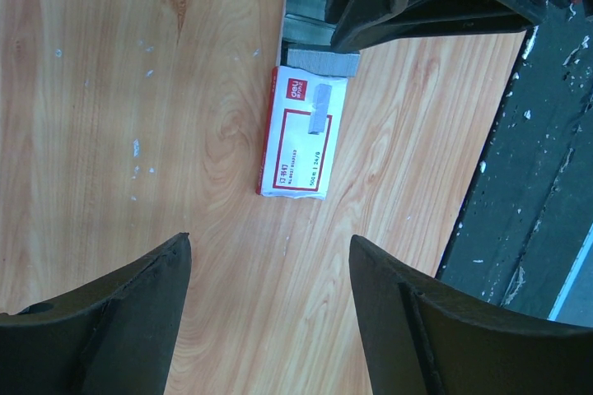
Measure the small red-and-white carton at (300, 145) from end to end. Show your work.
Physical size ~ 6.6 cm
Edges: (293, 198), (310, 73)
Apparent size = sqrt((310 - 293)**2 + (198 - 73)**2) = 126 px
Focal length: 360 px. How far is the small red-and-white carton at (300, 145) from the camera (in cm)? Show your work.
Distance = focal length * physical size / apparent size = 360 * 6.6 / 126 = 18.9 cm
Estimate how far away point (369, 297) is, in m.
0.12
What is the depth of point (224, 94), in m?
0.18
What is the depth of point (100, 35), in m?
0.16
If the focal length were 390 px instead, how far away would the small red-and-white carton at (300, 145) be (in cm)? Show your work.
Distance = focal length * physical size / apparent size = 390 * 6.6 / 126 = 20.4 cm
